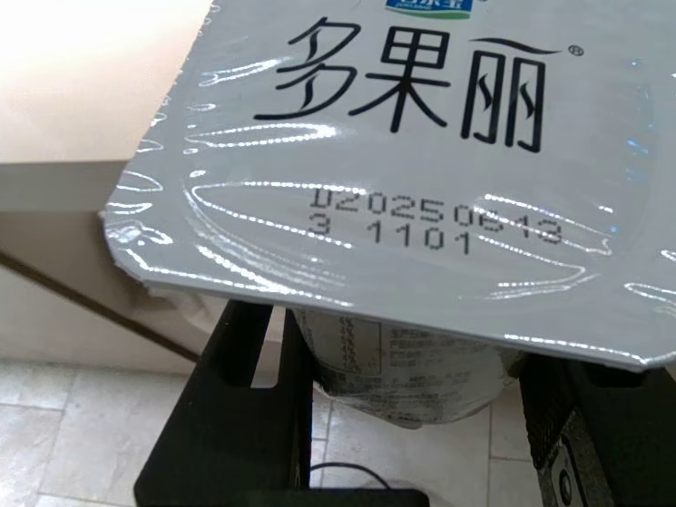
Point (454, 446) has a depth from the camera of 1.157 m.
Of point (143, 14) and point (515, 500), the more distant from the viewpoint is point (515, 500).
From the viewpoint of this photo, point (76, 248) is 0.862 m away.
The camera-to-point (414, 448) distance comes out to 1.178 m.
